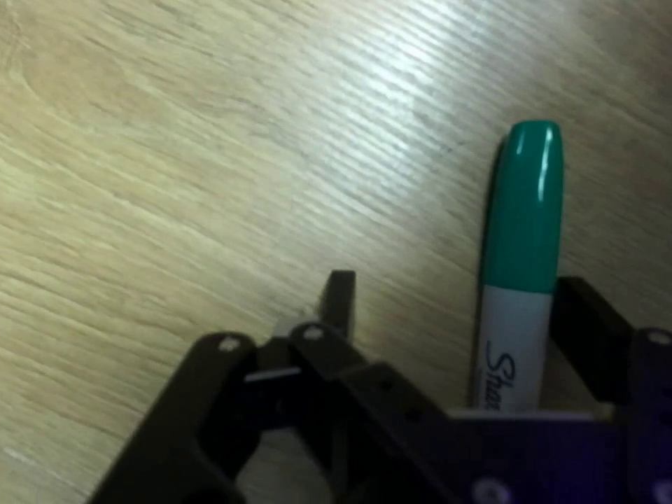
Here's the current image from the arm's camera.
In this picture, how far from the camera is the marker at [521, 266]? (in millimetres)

146 mm

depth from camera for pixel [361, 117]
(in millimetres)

162 mm

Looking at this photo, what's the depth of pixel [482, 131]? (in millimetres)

162 mm

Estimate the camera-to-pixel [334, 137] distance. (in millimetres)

162 mm

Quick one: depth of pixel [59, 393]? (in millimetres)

163 mm

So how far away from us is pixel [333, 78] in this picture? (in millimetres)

162 mm

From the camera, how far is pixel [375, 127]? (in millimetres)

162 mm

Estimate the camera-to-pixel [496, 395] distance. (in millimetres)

147 mm

